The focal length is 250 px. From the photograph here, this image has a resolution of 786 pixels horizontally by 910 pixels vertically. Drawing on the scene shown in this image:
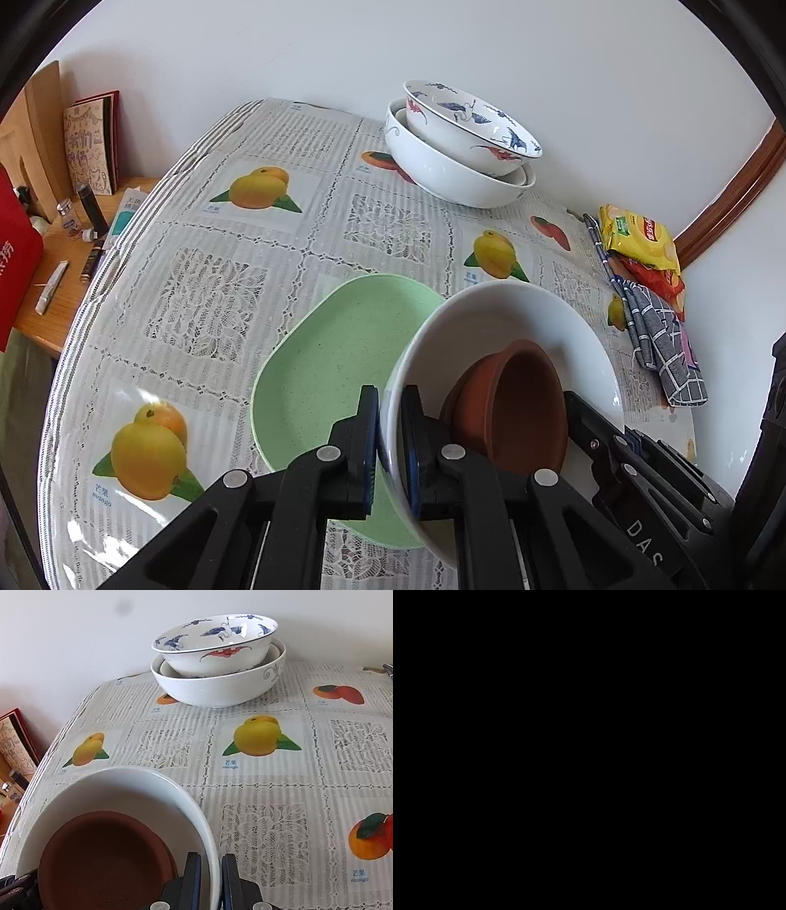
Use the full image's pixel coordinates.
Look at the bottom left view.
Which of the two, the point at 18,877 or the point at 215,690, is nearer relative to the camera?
the point at 18,877

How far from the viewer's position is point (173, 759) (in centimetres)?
28.8

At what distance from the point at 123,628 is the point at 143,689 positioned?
0.479ft

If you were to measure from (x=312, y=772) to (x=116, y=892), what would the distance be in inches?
8.38

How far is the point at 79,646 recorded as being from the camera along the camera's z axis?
18.57 inches

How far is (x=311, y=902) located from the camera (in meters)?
0.147

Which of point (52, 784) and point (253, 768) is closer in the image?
point (253, 768)

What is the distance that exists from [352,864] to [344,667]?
14.75 inches

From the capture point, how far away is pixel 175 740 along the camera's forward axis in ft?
1.030

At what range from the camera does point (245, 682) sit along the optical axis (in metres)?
0.284

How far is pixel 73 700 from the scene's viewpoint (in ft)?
1.854

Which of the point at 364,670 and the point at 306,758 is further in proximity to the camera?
the point at 364,670

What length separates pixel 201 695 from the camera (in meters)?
0.304

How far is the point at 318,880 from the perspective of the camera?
0.520 feet

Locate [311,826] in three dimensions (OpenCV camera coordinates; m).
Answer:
(0.102, 0.064, 0.193)

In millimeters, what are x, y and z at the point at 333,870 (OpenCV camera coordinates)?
(113, 94, 161)

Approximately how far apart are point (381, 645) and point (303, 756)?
35.7 cm
